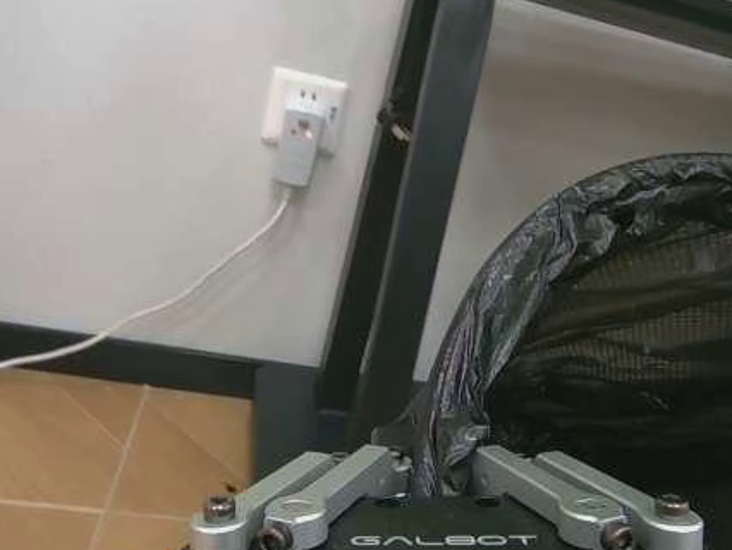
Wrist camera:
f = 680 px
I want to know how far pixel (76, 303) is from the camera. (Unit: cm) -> Close to 84.7 cm.
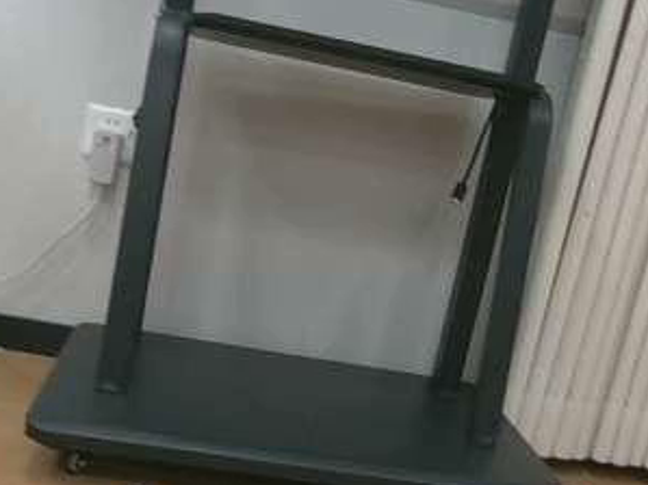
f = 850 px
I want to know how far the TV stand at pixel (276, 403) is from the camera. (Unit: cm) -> Close to 118.8 cm.
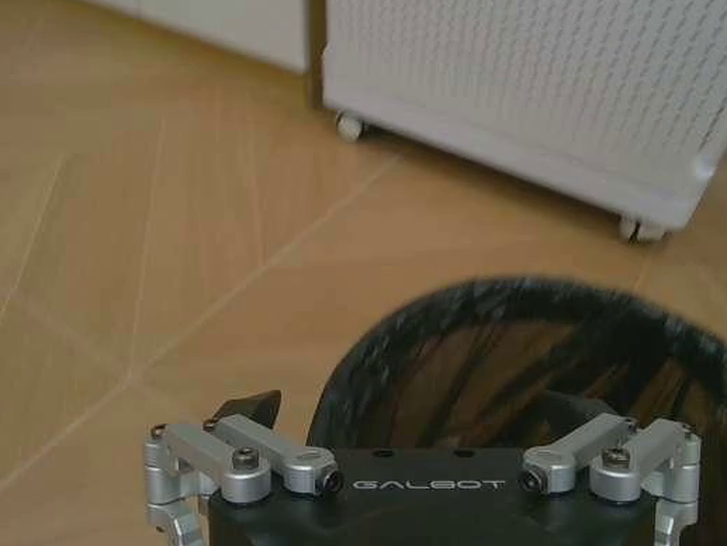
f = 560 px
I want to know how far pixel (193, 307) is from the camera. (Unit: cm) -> Close to 64.4 cm.
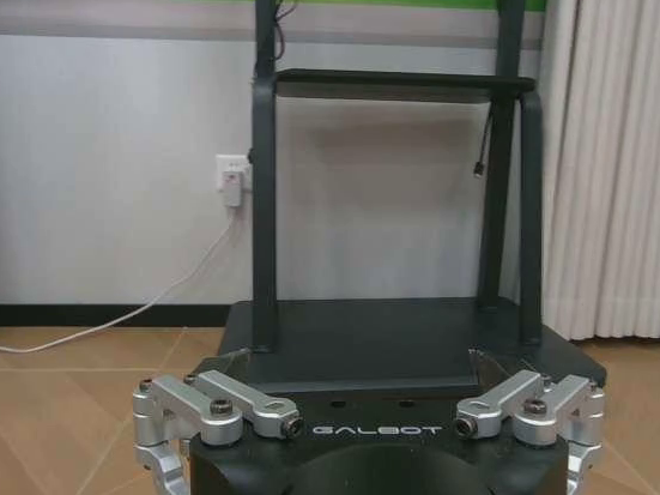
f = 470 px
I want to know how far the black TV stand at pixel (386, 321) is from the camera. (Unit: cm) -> Close to 103.0 cm.
